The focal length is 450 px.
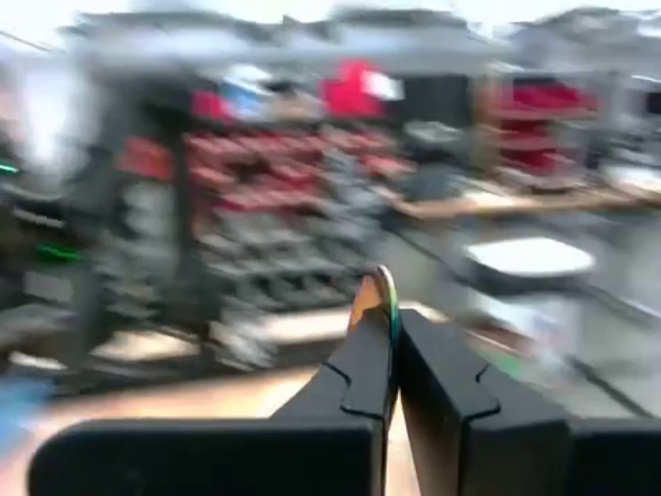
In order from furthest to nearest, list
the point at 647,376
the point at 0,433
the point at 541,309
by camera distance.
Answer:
the point at 647,376, the point at 541,309, the point at 0,433

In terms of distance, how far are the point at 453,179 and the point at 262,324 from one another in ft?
5.55

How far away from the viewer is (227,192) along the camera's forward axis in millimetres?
2211

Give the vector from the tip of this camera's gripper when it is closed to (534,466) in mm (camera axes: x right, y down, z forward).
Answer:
(4, 1, -68)

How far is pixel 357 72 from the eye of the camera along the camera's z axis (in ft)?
6.87

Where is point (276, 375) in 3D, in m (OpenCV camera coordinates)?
(-0.077, 0.180, 0.632)

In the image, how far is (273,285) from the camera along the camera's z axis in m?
2.29

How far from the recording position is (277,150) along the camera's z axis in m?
2.16

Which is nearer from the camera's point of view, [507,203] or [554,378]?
[554,378]

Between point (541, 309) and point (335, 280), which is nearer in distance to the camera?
point (541, 309)

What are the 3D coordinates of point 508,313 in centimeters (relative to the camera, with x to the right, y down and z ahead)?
(73.1, 26.8, 179.3)

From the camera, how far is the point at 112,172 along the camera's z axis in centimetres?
43.7

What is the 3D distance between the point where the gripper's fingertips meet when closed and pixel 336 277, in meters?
2.18

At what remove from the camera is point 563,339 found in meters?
1.86

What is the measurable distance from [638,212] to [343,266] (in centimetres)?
184.2

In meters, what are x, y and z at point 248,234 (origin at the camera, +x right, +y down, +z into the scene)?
(-0.408, -0.065, 2.245)

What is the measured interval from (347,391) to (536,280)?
1861 mm

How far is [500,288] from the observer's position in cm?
178.6

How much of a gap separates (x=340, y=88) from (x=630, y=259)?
80.41 inches

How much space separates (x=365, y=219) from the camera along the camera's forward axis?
2.23 metres

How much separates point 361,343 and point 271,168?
215.6 centimetres

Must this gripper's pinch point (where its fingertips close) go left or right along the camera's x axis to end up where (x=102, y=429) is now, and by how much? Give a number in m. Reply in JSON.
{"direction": "left", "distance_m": 0.032}

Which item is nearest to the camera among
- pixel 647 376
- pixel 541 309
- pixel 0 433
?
pixel 0 433

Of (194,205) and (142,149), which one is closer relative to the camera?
(142,149)

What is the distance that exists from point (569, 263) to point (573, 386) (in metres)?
0.61

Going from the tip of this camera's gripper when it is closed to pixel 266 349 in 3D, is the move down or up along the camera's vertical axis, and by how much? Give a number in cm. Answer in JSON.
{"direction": "down", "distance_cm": 12.9}

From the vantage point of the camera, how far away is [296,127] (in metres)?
2.14
